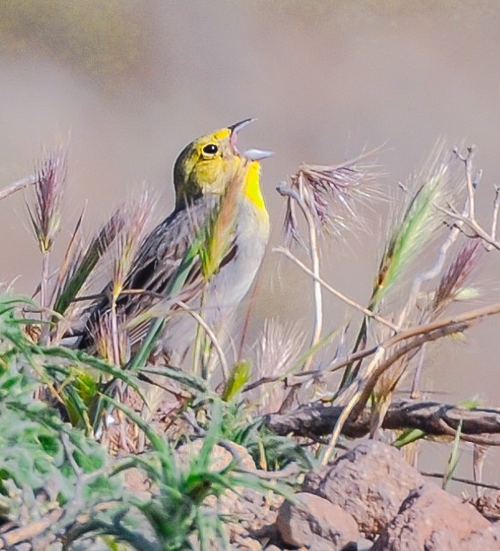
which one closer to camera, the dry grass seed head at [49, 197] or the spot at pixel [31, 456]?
The spot at pixel [31, 456].
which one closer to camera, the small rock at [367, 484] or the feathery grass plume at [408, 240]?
The small rock.
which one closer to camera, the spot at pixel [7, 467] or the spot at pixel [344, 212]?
The spot at pixel [7, 467].
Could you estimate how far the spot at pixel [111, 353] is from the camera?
Approximately 83.2 centimetres.
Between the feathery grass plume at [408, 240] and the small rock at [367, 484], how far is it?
Approximately 16.4 centimetres.
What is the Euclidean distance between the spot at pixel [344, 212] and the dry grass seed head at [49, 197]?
Approximately 15.5 centimetres.
